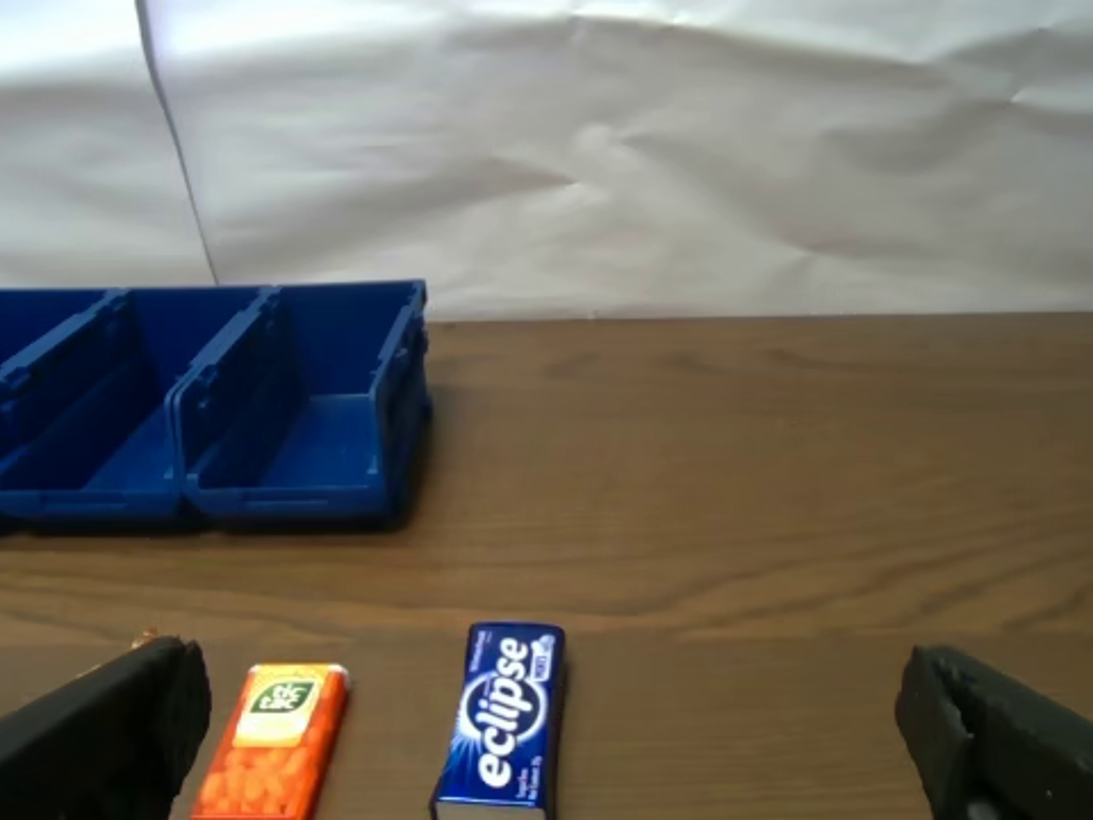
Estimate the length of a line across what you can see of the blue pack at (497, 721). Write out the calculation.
True size ≈ 3.6 cm
Edge pixels: (457, 719), (559, 725)
Size in pixels = sqrt((559 - 457)^2 + (725 - 719)^2) = 102 px
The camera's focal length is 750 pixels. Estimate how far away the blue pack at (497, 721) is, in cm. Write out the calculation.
Distance = focal length * true size / size in pixels = 750 * 3.6 / 102 = 26.5 cm
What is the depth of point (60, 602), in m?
0.348
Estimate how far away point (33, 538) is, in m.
0.389
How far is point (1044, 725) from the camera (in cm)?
7.4
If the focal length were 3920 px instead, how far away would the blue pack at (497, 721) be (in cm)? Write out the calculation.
Distance = focal length * true size / size in pixels = 3920 * 3.6 / 102 = 138.4 cm
